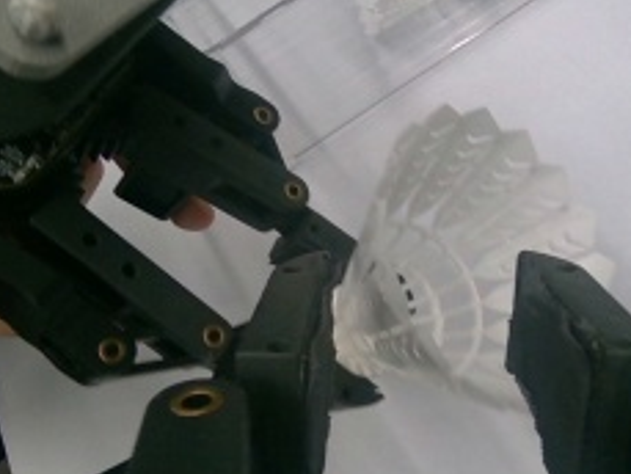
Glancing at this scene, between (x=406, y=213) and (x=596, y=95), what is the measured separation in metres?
0.151

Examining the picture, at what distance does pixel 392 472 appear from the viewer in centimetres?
20.5

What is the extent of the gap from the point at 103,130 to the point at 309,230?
5.6 cm

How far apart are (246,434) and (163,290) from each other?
0.254 ft

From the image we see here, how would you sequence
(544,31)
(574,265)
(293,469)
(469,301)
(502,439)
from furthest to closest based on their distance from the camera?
(544,31)
(502,439)
(469,301)
(574,265)
(293,469)

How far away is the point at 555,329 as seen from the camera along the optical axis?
0.080 meters

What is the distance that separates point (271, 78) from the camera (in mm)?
309

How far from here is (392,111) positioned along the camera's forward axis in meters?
0.277

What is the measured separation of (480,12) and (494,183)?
0.597ft

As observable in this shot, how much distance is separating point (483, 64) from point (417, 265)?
6.44 inches

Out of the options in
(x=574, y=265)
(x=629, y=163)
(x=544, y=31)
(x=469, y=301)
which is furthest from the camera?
(x=544, y=31)

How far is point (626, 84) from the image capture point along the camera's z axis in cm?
24.6

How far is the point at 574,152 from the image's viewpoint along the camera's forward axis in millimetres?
239

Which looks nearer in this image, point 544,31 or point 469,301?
point 469,301

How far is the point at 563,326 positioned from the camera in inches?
3.06

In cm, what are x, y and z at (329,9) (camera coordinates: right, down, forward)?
(0.8, -11.9, 31.9)

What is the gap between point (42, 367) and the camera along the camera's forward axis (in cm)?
27.3

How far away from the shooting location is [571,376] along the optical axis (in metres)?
0.074

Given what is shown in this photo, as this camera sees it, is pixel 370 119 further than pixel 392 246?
Yes

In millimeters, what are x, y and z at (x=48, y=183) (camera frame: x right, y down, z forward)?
(-55, -11, 131)

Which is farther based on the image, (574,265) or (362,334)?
(362,334)

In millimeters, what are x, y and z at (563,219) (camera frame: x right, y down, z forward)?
(58, -4, 134)

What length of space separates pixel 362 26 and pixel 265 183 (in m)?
0.177
